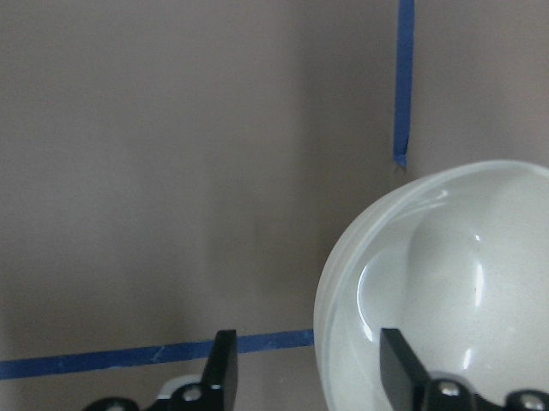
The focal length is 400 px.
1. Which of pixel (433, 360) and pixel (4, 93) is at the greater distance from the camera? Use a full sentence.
From the camera's viewpoint, the farther of pixel (433, 360) and pixel (4, 93) is pixel (433, 360).
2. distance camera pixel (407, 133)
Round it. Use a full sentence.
The distance between the lens and pixel (407, 133) is 23 cm.
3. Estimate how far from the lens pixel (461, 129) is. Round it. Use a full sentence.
From where the picture was taken, pixel (461, 129) is about 23 cm away.
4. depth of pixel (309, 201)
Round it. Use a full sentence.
Pixel (309, 201) has a depth from the camera of 22 cm.
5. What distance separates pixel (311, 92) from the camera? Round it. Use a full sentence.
In this image, the depth of pixel (311, 92) is roughly 21 cm.
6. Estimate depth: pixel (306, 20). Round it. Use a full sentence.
The camera sees pixel (306, 20) at a depth of 21 cm.
